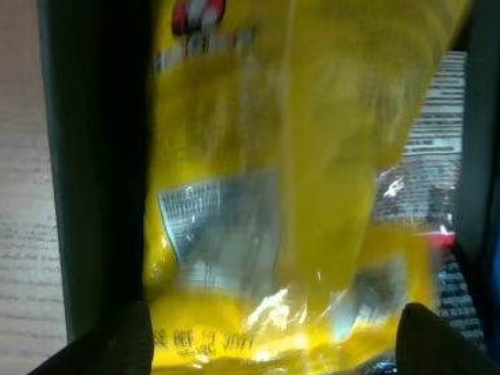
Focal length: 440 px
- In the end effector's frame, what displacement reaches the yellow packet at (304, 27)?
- 1.0 centimeters to the right, 5.5 centimeters up and 5.1 centimeters forward
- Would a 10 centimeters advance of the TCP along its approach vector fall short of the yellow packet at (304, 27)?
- no
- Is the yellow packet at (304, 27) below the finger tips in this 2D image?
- no
